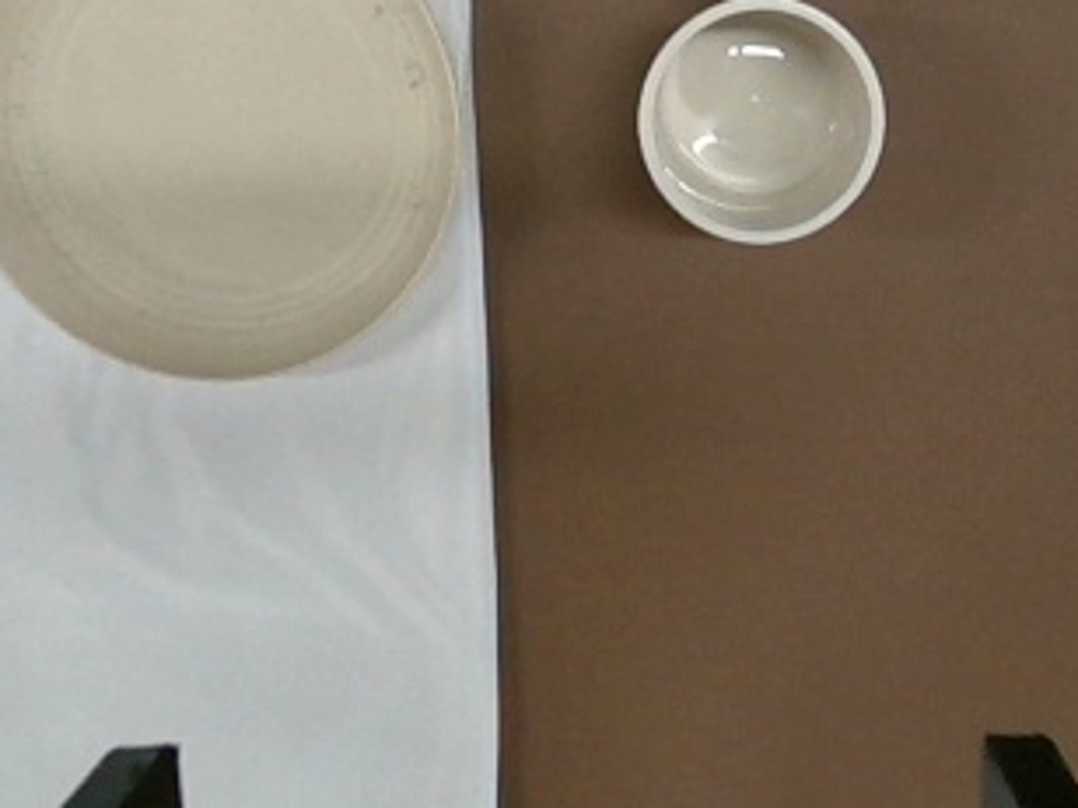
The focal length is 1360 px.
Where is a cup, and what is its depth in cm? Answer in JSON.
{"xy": [761, 99], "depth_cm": 59.4}
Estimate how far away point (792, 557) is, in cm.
64.5
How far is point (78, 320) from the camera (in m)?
0.615
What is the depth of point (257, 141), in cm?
60.2
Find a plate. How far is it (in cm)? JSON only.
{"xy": [201, 117], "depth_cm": 60.1}
